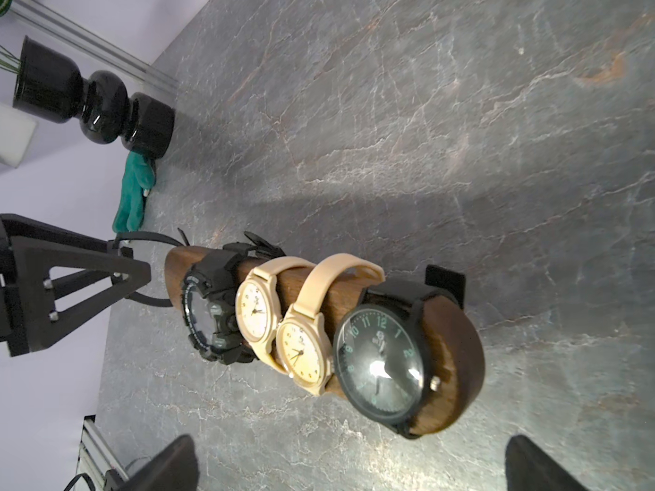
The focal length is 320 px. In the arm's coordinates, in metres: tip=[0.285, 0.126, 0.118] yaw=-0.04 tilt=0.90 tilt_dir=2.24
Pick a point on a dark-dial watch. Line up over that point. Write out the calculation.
Dark-dial watch: pixel (382, 357)
Going straight down, the gripper lands at: (394, 437)
Gap right in the picture: about 0.000 m
Gap up in the picture: about 0.026 m
Picture right, in the arm's axes = (cos(yaw), sin(yaw)) = (cos(-0.04), sin(-0.04)) = (0.999, -0.040)
Picture up, in the arm's axes = (-sin(yaw), cos(yaw)) = (0.040, 0.999)
Move = gap right * picture right + gap up * picture up = 0.000 * (0.999, -0.040) + 0.026 * (0.040, 0.999) = (0.001, 0.026) m
Target = tip + move = (0.285, 0.126) + (0.001, 0.026) = (0.286, 0.152) m
Length of the move = sqrt(0.001^2 + 0.026^2) = 0.026 m
Lined up to begin with (within 0.02 m)? 0.026 >= 0.02, so no
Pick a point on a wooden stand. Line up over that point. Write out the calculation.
Wooden stand: pixel (457, 355)
Going straight down, the gripper lands at: (394, 437)
Gap right in the picture: about 0.024 m
Gap up in the picture: about 0.028 m
Picture right, in the arm's axes = (cos(yaw), sin(yaw)) = (cos(-0.04), sin(-0.04)) = (0.999, -0.040)
Picture up, in the arm's axes = (-sin(yaw), cos(yaw)) = (0.040, 0.999)
Move = gap right * picture right + gap up * picture up = 0.024 * (0.999, -0.040) + 0.028 * (0.040, 0.999) = (0.025, 0.027) m
Target = tip + move = (0.285, 0.126) + (0.025, 0.027) = (0.310, 0.153) m
Length of the move = sqrt(0.025^2 + 0.027^2) = 0.037 m
Lined up to begin with (within 0.02 m)? 0.037 >= 0.02, so no
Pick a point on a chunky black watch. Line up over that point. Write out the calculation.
Chunky black watch: pixel (209, 282)
Going straight down, the gripper lands at: (394, 437)
Gap right in the picture: about -0.105 m
Gap up in the picture: about 0.060 m
Picture right, in the arm's axes = (cos(yaw), sin(yaw)) = (cos(-0.04), sin(-0.04)) = (0.999, -0.040)
Picture up, in the arm's axes = (-sin(yaw), cos(yaw)) = (0.040, 0.999)
Move = gap right * picture right + gap up * picture up = -0.105 * (0.999, -0.040) + 0.060 * (0.040, 0.999) = (-0.102, 0.064) m
Target = tip + move = (0.285, 0.126) + (-0.102, 0.064) = (0.183, 0.190) m
Length of the move = sqrt((-0.102)^2 + 0.064^2) = 0.120 m
Lined up to begin with (within 0.02 m)? 0.120 >= 0.02, so no
